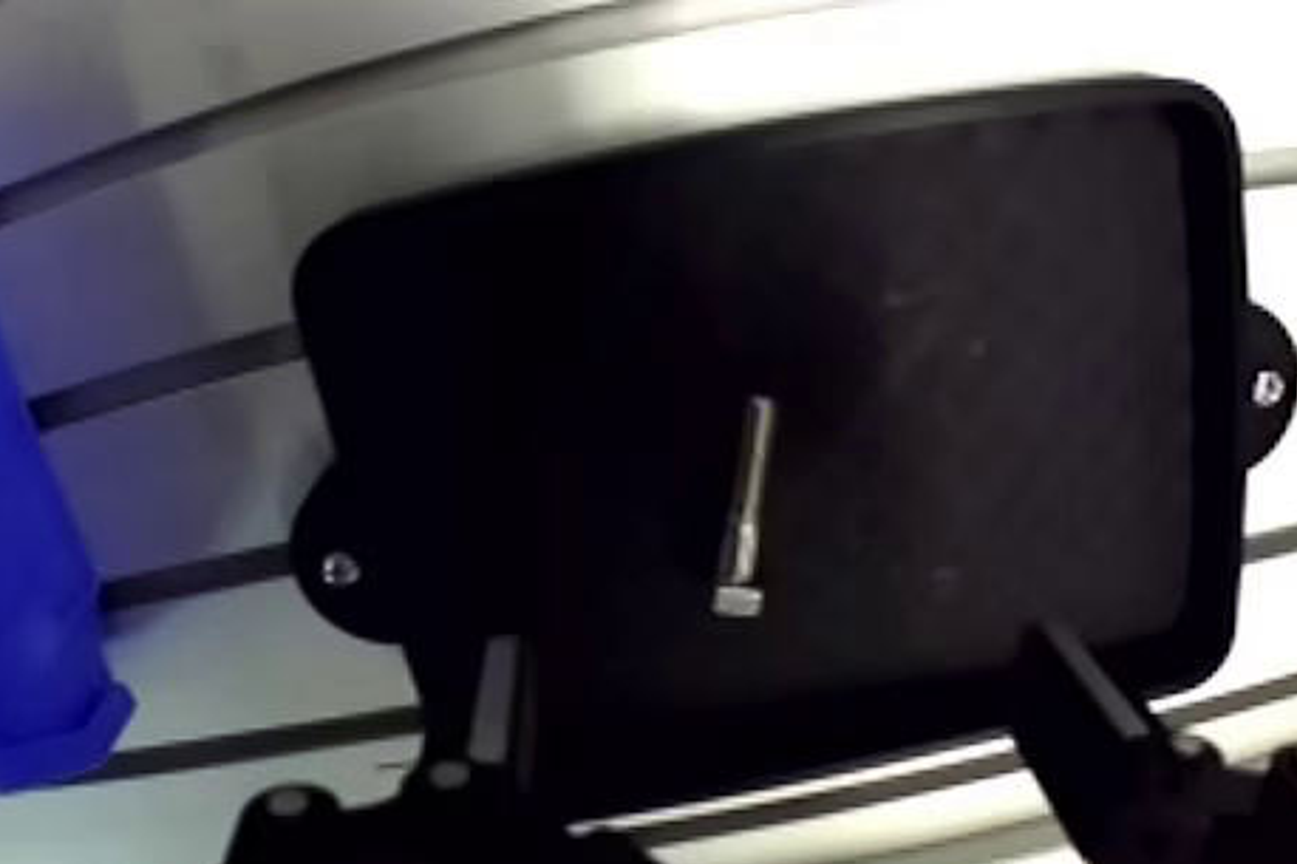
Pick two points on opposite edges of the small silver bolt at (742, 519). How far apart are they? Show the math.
Real size ~ 4.7 cm
Edges: (736, 617), (751, 396)
Apparent size = sqrt((751 - 736)**2 + (617 - 396)**2) = 222 px
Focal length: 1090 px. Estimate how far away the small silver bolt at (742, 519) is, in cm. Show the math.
Distance from the camera = focal length * real size / apparent size = 1090 * 4.7 / 222 = 23.1 cm
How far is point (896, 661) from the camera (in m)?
0.257
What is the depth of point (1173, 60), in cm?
19.8
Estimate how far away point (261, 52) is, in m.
0.202
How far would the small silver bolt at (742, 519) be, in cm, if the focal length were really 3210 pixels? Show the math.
Distance from the camera = focal length * real size / apparent size = 3210 * 4.7 / 222 = 68.0 cm
